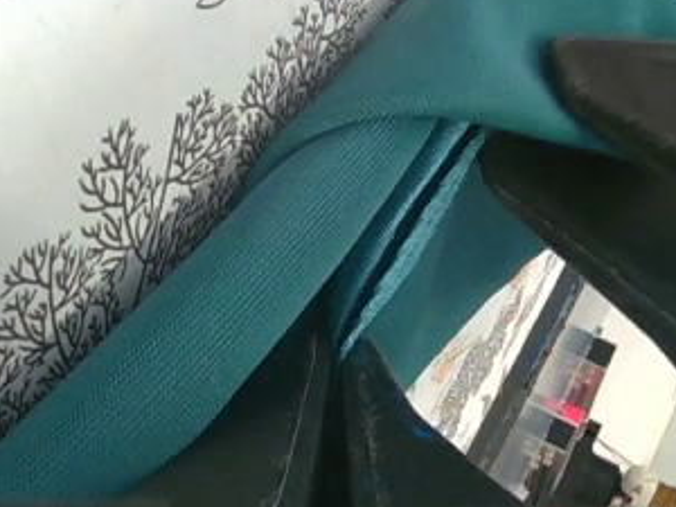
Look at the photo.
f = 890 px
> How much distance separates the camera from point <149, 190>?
The camera is 9.8 cm from point <149, 190>.
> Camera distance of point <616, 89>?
Around 12.9 cm.
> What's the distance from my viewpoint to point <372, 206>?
Roughly 11.8 cm.
